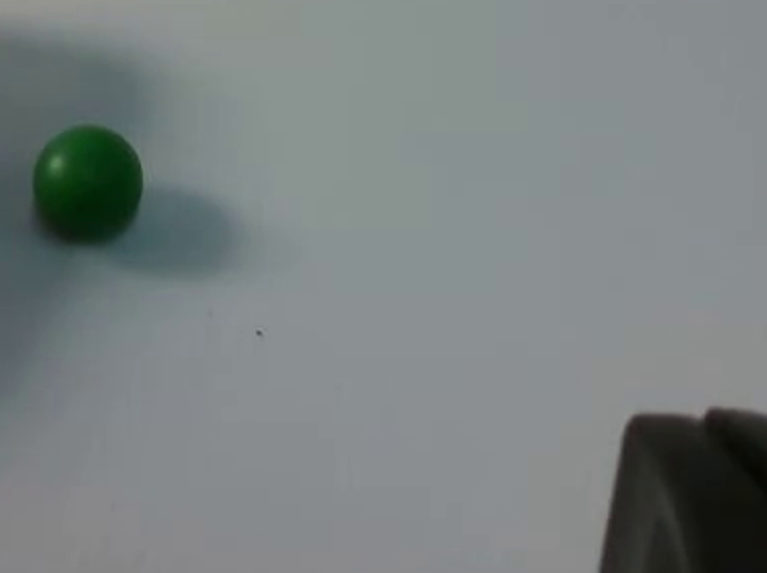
Prompt: Keeping the camera still, which direction would the ball have to move to be centred left-to-right in the image? Answer left or right.
Response: right

Prompt: Is the ball too wide to be grasped by fingers that can open only to 1 inch? Reply YES or NO.
Response: YES

